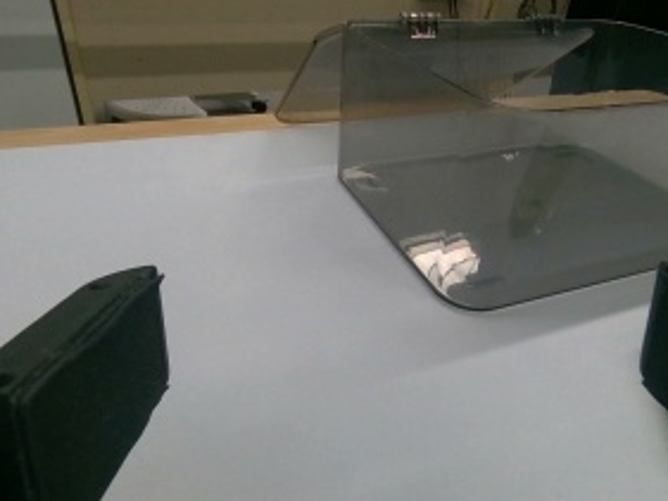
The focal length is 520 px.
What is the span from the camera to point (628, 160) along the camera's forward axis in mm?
216

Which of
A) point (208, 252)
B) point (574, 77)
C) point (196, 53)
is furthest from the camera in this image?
point (196, 53)

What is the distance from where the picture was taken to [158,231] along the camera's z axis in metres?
0.287

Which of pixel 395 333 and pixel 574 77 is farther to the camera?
pixel 574 77

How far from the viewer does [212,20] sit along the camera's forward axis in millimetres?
1309

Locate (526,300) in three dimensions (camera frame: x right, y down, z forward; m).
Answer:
(0.094, 0.024, 0.249)

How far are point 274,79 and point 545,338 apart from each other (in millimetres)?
1359

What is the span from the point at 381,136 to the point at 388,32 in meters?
0.091

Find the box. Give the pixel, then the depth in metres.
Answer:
(559, 160), 0.200 metres

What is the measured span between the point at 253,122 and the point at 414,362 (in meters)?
0.340

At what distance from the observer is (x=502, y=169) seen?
7.79 inches

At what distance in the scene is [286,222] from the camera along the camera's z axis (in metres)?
0.302

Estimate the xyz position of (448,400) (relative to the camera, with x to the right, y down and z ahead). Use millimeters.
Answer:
(44, 58, 198)

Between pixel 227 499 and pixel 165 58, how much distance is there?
1347 millimetres

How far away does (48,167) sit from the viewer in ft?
1.133

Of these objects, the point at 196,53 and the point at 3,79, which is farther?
the point at 196,53

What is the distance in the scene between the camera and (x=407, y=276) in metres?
0.263

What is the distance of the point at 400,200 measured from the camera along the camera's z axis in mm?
267
